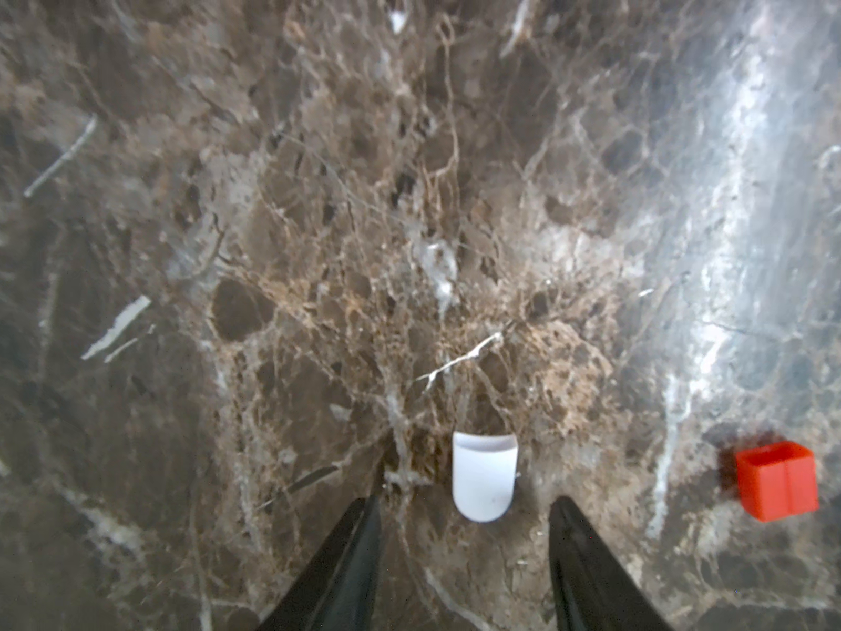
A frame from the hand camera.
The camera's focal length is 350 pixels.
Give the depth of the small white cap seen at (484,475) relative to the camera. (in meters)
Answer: 0.096
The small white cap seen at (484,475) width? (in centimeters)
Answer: 1.7
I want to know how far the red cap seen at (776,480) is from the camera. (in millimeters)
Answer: 95
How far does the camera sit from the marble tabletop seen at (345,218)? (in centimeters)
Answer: 9.2
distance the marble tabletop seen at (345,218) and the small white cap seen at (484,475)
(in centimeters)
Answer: 7.4
